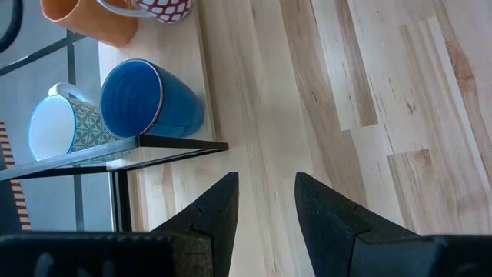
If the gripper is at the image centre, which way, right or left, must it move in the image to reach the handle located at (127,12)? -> left
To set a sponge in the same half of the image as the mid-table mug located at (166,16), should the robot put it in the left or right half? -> left
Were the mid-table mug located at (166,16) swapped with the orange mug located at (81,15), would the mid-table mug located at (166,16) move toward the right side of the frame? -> no
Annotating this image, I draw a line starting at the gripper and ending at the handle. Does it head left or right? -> left
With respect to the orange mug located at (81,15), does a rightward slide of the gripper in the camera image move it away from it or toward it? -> away from it
